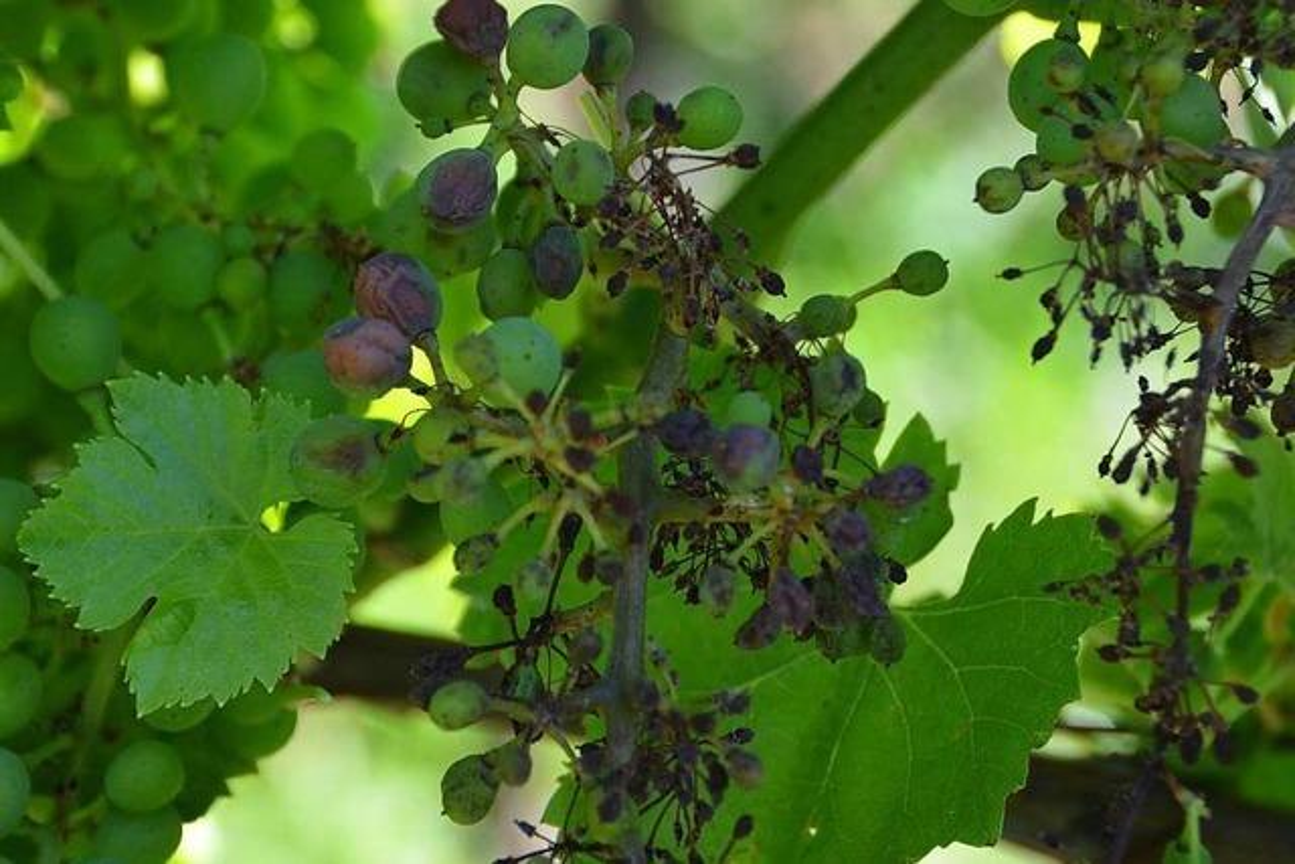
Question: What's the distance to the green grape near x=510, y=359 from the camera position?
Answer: 38.8 cm

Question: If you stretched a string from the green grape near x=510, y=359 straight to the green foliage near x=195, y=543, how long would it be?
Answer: 8.5 cm

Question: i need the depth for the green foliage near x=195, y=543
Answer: 45.3 cm

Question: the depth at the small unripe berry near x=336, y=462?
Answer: 41.9 cm

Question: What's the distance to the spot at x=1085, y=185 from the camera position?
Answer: 41.9 cm

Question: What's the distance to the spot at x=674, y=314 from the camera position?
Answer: 41.0 cm

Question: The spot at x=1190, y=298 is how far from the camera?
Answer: 40.4 cm

